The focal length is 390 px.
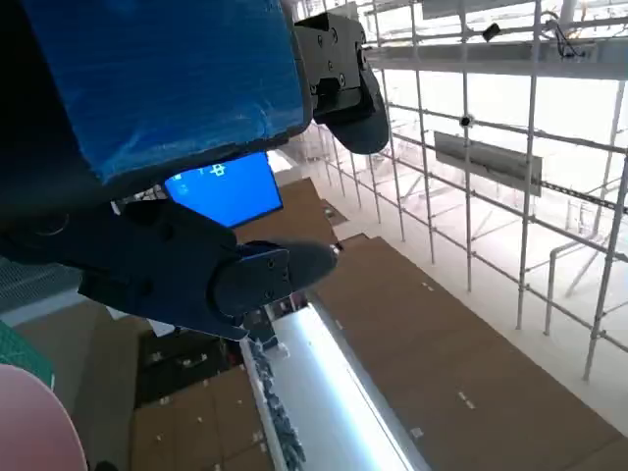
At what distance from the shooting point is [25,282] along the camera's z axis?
1.303 m

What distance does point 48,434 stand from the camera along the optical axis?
0.327 m

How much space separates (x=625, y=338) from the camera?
8.392ft

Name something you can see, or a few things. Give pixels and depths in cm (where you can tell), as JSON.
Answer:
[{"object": "pink bowl", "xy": [34, 423], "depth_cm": 32.5}, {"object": "blue screen", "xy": [223, 189]}]

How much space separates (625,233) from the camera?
257.8 centimetres
